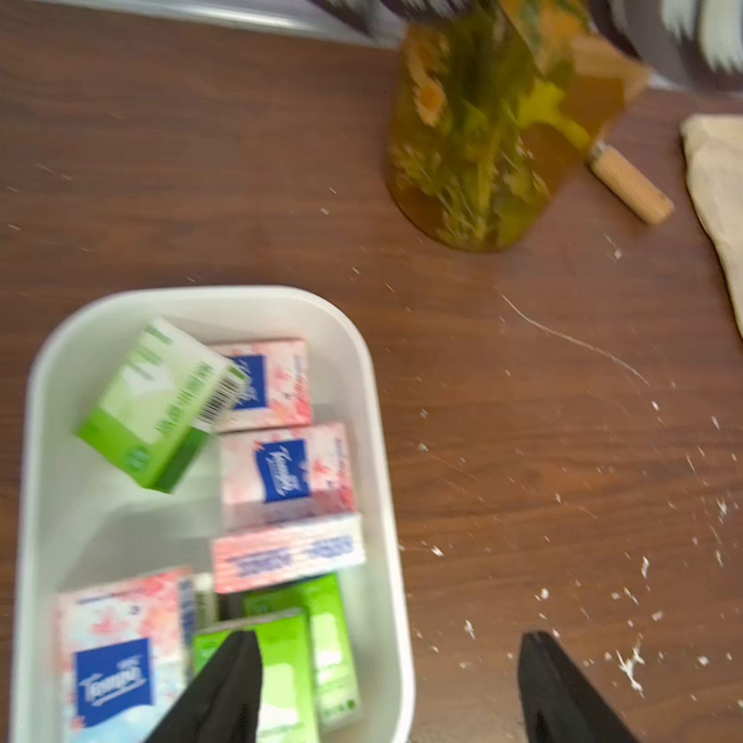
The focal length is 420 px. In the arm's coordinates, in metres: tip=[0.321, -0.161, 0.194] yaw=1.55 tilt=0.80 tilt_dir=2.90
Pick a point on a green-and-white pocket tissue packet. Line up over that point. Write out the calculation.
Green-and-white pocket tissue packet: at (178, 385)
Where the gripper would land: (341, 584)
Offset right in the image ≈ -0.090 m
Offset up in the image ≈ 0.093 m
Image right, in the arm's axes = (cos(yaw), sin(yaw)) = (cos(1.55), sin(1.55)) = (0.021, 1.000)
Image up, in the arm's axes = (-sin(yaw), cos(yaw)) = (-1.000, 0.021)
Move = offset right × image right + offset up × image up = -0.090 × (0.021, 1.000) + 0.093 × (-1.000, 0.021) = (-0.095, -0.088) m
Target = tip + move = (0.321, -0.161) + (-0.095, -0.088) = (0.226, -0.249) m
Distance to move = √((-0.095)² + (-0.088)²) = 0.129 m
Already lined up (within 0.02 m)? 0.129 ≥ 0.02, so no
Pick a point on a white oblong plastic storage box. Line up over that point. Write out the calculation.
White oblong plastic storage box: at (70, 550)
Where the gripper would land: (341, 584)
Offset right in the image ≈ -0.133 m
Offset up in the image ≈ 0.018 m
Image right, in the arm's axes = (cos(yaw), sin(yaw)) = (cos(1.55), sin(1.55)) = (0.021, 1.000)
Image up, in the arm's axes = (-sin(yaw), cos(yaw)) = (-1.000, 0.021)
Move = offset right × image right + offset up × image up = -0.133 × (0.021, 1.000) + 0.018 × (-1.000, 0.021) = (-0.021, -0.133) m
Target = tip + move = (0.321, -0.161) + (-0.021, -0.133) = (0.300, -0.294) m
Distance to move = √((-0.021)² + (-0.133)²) = 0.135 m
Already lined up (within 0.02 m)? 0.135 ≥ 0.02, so no
